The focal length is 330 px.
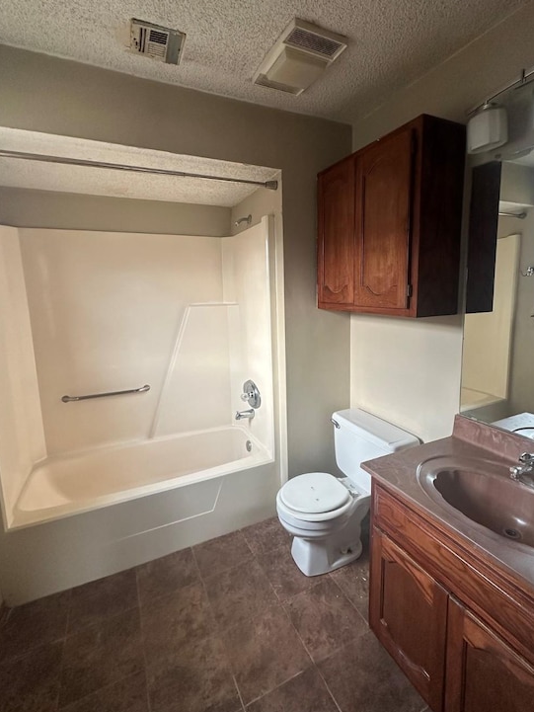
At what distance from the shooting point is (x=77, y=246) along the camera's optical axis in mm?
2337

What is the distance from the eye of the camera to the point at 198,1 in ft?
3.48

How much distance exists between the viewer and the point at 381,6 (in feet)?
3.52

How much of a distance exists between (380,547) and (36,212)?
2764mm

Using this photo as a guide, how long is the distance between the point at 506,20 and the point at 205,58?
1.18 meters

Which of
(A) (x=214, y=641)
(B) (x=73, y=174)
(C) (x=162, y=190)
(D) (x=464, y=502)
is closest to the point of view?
(D) (x=464, y=502)

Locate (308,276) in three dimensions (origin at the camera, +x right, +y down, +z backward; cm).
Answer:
(26, -50, -199)

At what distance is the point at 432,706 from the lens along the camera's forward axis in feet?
3.87

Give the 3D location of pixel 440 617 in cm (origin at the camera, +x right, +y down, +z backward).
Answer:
(55, 81, -107)

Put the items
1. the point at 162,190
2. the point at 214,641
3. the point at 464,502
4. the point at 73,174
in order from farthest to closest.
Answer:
the point at 162,190 → the point at 73,174 → the point at 214,641 → the point at 464,502

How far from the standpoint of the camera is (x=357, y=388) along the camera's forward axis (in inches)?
86.2

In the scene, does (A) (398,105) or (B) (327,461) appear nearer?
(A) (398,105)

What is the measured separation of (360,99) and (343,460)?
6.71 feet

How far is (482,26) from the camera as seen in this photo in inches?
45.7

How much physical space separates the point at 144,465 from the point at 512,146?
9.62ft

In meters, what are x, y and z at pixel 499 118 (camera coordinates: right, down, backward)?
(0.88, -0.90, -1.15)

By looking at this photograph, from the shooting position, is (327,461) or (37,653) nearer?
(37,653)

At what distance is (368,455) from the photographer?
1842mm

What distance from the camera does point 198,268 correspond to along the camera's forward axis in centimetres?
271

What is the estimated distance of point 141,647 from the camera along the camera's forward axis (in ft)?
5.02

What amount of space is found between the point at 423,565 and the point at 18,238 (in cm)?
280

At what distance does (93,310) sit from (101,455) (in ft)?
3.56

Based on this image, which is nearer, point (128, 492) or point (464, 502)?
point (464, 502)
